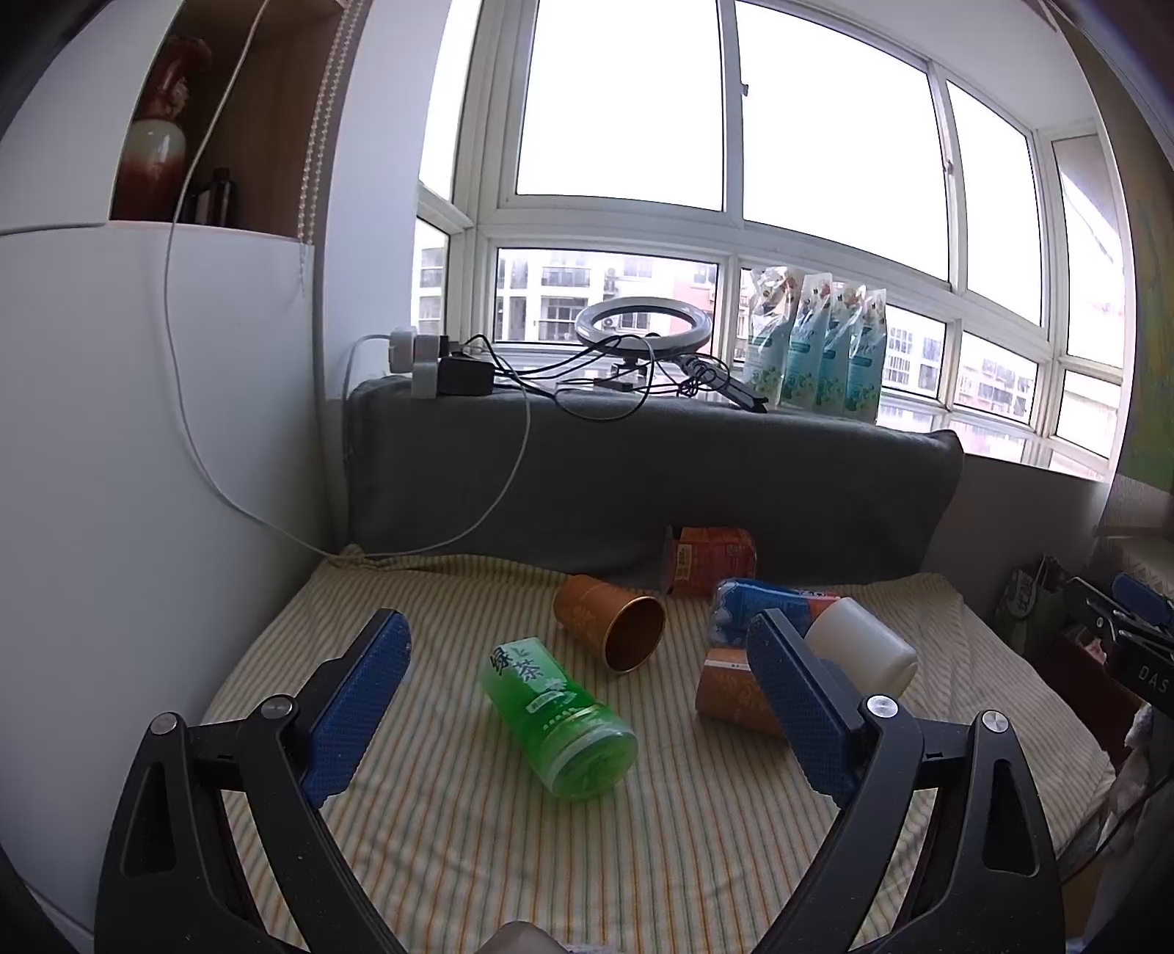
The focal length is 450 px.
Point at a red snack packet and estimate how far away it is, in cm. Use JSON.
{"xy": [698, 555], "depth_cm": 46.2}
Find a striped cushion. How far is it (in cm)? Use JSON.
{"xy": [446, 826], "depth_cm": 21.0}
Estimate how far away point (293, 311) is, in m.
0.416
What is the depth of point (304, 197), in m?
0.382
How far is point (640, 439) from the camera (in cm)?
48.4
